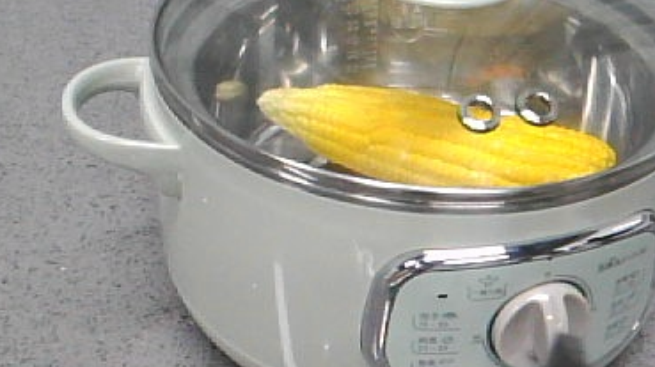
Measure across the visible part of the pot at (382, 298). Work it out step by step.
Actual span: about 23.5 cm
Edge pixels: (159, 14), (653, 294)
Apparent span = sqrt((653 - 159)^2 + (294 - 14)^2) = 568 px
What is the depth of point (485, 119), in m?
0.405
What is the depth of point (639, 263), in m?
0.331
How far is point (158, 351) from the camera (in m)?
0.409
